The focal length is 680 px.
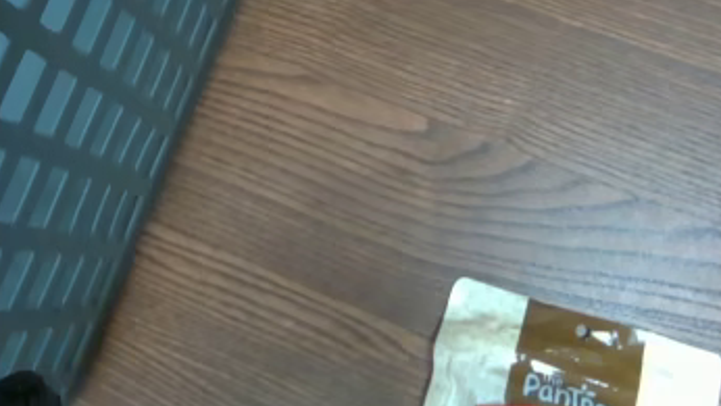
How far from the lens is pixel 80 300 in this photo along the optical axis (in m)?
0.367

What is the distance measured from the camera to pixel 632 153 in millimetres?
395

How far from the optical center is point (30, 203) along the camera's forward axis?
0.281 metres

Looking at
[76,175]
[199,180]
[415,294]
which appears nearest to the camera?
[76,175]

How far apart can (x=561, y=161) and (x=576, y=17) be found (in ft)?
0.305

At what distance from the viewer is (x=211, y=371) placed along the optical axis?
413mm

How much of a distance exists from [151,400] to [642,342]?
0.948 ft

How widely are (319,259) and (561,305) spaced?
145mm

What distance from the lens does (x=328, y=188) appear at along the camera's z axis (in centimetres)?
41.8

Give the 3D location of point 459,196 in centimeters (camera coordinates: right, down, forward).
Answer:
(6.0, -0.4, 40.6)

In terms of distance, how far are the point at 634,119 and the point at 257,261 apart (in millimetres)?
244

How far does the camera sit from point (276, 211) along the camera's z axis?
421mm

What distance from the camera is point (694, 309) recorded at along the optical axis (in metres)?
0.378

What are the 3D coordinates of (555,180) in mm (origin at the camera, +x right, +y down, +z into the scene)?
(117, -14, 399)

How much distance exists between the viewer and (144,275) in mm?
427

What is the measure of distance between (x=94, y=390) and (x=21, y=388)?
1.188 ft

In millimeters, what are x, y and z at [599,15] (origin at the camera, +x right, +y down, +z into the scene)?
(149, -117, 409)

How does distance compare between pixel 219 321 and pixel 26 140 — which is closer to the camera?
pixel 26 140

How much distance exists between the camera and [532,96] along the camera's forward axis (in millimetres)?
408

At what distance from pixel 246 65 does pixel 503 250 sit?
0.654 ft

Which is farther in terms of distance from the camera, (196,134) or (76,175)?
(196,134)

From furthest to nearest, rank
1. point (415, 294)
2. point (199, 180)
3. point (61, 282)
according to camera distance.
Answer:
point (199, 180)
point (415, 294)
point (61, 282)
